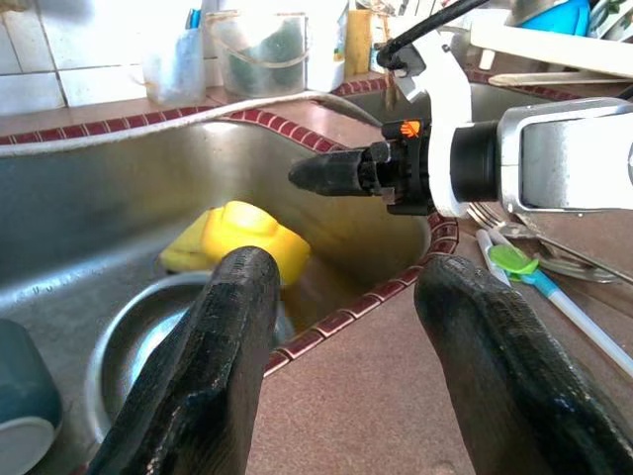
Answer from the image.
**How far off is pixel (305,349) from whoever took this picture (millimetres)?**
176 mm

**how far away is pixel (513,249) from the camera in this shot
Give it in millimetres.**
239 mm

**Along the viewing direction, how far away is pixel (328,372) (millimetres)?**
166 mm

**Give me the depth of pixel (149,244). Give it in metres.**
0.457 m

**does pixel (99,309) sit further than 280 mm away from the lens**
yep

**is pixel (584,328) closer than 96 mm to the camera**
nope

